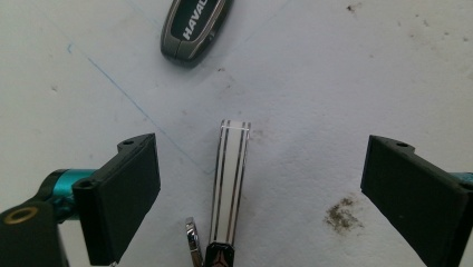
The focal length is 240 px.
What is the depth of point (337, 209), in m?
0.152
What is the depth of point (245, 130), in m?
0.143
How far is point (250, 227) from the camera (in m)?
0.149
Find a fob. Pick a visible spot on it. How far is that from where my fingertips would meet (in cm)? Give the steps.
Where the fingertips would meet: pixel (257, 149), depth ≈ 11.4 cm
Fob: pixel (195, 16), depth ≈ 17.0 cm
Ahead = object depth - fingertip depth = 17.0 - 11.4 = 5.6 cm
Right of the fingertips ≈ -3.9 cm
Down from the fingertips ≈ -9.1 cm
Total distance = √(ahead² + right² + down²) = √(5.6² + (-3.9)² + (-9.1)²) = 11.4 cm
